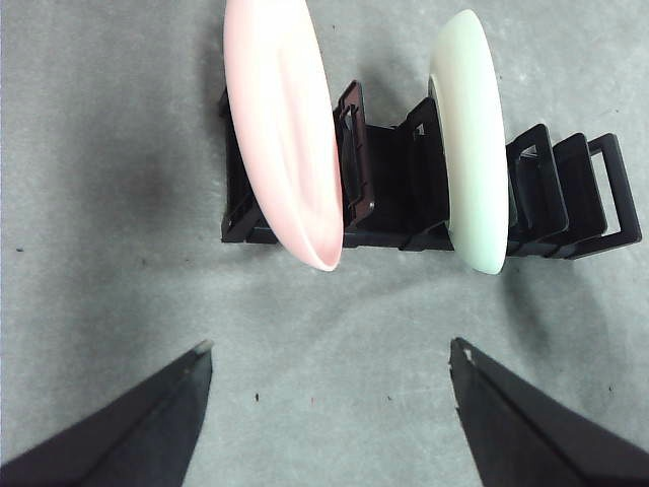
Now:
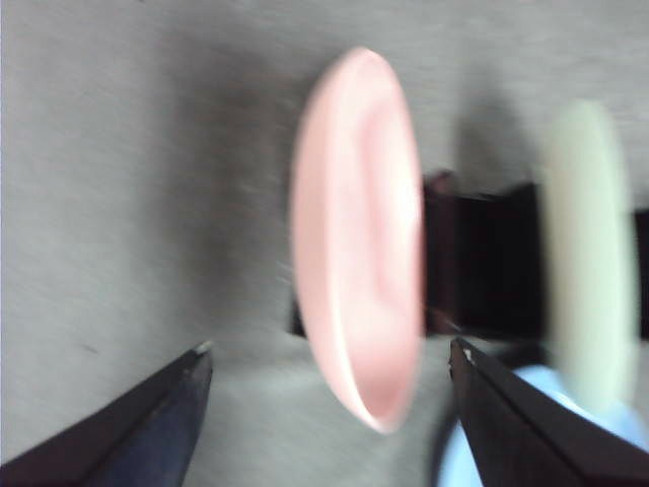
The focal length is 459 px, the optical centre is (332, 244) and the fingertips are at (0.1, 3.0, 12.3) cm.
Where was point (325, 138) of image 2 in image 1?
out of view
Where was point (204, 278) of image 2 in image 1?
[136, 188]
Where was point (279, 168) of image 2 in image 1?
[201, 95]
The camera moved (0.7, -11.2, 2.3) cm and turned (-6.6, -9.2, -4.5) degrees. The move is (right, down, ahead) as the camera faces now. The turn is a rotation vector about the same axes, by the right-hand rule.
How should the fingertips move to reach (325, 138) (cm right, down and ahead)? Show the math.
In image 1: out of view, so can't triangulate
Depth ≈ 19.2 cm
Right of the camera = (x - centre x) × depth / focal length = (325 - 332) × 19.2 / 459 = -0.3 cm
Down from the camera = (y - centre y) × depth / focal length = (138 - 244) × 19.2 / 459 = -4.4 cm
Offset = (right, down, depth) - fingertips = (-0.3, -4.4, 19.2) - (0.1, 3.0, 12.3) = (-0.4, -7.4, 6.9) cm
Would the fingertips close on that exact spot? no
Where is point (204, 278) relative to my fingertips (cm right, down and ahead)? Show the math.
In image 1: (136, 188)
Lens distortion: small
Without the rotation = (136, 188) rotated by (6.6, 9.2, 4.5) degrees = (222, 126)
Parallax in y = 126 - 278 = -152 px
Pixels from centre = 126 - 244 = -118 px
Depth = (focal length × move down - pixels from centre × move ahead) / parallax = (459 × (-11.2) - (-118) × 2.3) / (-152) = (-5140.8 - (-271.4)) / (-152) = -4869.4 / (-152) = 32.0 cm
Right of the camera = (x - centre x) × depth / focal length = (204 - 332) × 32.0 / 459 = -8.9 cm
Down from the camera = (y - centre y) × depth / focal length = (278 - 244) × 32.0 / 459 = 2.4 cm
Offset = (right, down, depth) - fingertips = (-8.9, 2.4, 32.0) - (0.1, 3.0, 12.3) = (-9.0, -0.6, 19.7) cm
Would the fingertips close on that exact spot? no
